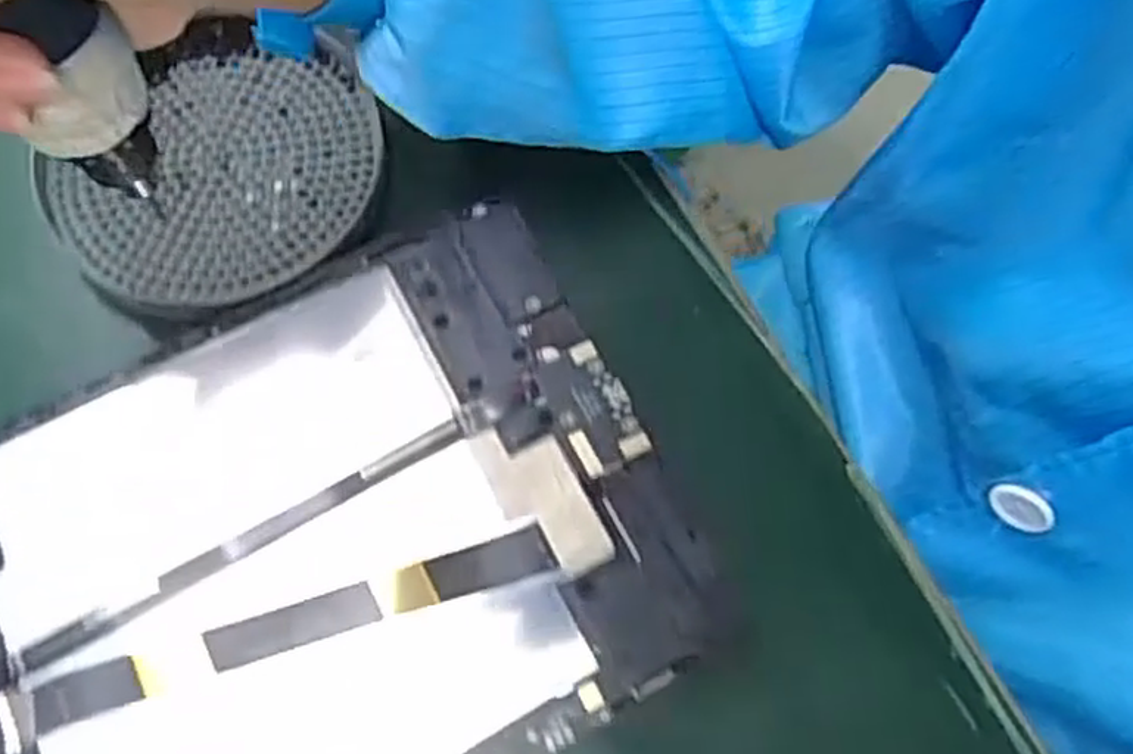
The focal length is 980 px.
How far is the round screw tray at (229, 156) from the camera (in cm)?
33.5
